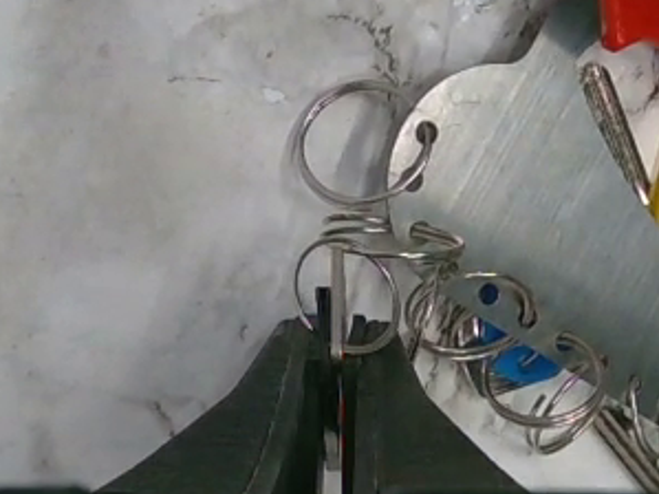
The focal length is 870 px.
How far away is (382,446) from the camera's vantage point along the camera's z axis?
0.089 m

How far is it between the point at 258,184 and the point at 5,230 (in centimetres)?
4.3

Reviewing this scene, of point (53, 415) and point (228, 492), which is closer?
point (228, 492)

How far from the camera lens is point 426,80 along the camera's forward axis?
161 millimetres

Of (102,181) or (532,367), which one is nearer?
(102,181)

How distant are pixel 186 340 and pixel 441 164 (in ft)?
0.189

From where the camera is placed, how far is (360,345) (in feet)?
0.421

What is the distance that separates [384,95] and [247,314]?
47mm

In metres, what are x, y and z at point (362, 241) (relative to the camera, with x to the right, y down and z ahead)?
(0.006, -0.001, 0.162)

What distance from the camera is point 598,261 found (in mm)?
176

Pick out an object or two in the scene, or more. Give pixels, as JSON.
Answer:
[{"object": "keyring", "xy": [377, 254]}]

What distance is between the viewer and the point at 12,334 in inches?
5.88

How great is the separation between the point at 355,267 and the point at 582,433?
0.063 meters

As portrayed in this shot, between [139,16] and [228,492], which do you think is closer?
[228,492]

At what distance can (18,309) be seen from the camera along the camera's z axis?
14.9 cm

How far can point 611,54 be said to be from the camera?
0.171m

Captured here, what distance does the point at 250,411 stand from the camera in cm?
10.0

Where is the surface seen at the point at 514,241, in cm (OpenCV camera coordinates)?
(3.7, -0.1, 17.1)
